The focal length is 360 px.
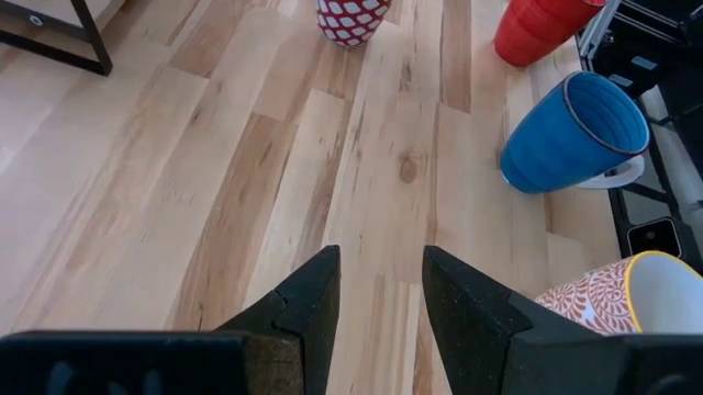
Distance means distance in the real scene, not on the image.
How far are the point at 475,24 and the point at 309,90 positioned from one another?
283mm

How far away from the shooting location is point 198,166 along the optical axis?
0.28 meters

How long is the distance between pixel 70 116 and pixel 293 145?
169mm

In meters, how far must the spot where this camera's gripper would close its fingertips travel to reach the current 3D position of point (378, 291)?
0.18

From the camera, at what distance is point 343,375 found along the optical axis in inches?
9.68

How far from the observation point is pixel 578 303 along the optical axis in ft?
0.81

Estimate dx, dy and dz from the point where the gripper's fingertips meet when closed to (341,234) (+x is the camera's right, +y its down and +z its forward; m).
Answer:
(-0.021, 0.009, 0.182)

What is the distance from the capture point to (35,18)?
9.82 inches

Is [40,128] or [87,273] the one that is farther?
[40,128]

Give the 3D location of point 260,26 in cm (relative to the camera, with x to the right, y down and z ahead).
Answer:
(-9.6, -17.9, 36.5)

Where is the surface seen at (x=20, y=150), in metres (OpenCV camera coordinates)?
(-0.234, -0.035, 0.247)

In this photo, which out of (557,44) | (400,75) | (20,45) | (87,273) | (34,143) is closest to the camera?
(87,273)

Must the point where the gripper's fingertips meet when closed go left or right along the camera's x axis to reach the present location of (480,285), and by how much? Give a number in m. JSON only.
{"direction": "right", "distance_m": 0.018}

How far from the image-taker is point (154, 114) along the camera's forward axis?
0.946 feet

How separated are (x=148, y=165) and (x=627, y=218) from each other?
48.4 centimetres

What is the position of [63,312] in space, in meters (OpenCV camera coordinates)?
(-0.178, 0.068, 0.215)

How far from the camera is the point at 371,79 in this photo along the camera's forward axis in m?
0.38

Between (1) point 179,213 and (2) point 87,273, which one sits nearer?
(2) point 87,273

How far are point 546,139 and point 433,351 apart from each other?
0.675 feet

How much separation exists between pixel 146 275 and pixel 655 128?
2.82 m

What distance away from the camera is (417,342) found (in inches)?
10.68

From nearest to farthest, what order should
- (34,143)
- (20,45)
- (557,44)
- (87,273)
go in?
(87,273)
(34,143)
(20,45)
(557,44)

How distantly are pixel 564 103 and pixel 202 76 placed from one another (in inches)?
12.26

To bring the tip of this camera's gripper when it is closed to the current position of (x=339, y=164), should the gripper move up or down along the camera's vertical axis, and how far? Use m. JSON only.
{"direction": "up", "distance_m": 0.052}

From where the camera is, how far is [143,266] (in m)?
0.24

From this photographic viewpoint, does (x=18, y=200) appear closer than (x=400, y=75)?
Yes

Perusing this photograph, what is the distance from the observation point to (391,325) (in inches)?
10.68
